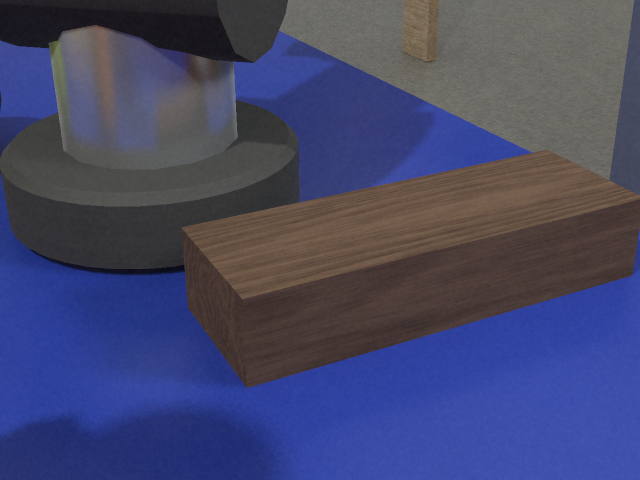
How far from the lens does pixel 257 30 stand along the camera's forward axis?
37.2 cm

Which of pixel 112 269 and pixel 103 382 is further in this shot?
pixel 112 269

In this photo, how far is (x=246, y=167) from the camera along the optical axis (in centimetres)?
38.0

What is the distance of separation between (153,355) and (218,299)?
3.2 cm

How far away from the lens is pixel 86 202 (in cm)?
35.8

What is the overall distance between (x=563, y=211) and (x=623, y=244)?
33 mm

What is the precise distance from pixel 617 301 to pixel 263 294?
0.14 m

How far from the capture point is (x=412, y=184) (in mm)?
367

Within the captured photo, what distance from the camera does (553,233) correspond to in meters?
0.34

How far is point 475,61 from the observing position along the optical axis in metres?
3.40

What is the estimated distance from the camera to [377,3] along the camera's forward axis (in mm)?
4258

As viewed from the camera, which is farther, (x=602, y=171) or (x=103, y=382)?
(x=602, y=171)

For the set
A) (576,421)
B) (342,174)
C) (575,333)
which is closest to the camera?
(576,421)

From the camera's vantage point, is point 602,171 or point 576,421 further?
point 602,171

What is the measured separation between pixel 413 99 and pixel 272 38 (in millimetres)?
192

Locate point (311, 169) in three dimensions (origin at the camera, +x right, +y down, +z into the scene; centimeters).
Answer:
(-0.4, -3.5, 46.9)

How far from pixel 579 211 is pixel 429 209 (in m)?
0.05

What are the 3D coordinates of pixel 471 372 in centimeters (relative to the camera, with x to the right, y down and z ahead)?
(5.0, 4.4, 31.0)

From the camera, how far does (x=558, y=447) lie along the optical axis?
27.6 cm

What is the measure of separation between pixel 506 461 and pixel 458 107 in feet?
8.99

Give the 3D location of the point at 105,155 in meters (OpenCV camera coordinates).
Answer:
(-0.086, -0.034, 0.378)

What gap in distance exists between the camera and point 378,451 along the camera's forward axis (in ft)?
0.90

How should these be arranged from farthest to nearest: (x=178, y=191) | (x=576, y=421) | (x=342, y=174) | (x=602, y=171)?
(x=602, y=171)
(x=342, y=174)
(x=178, y=191)
(x=576, y=421)
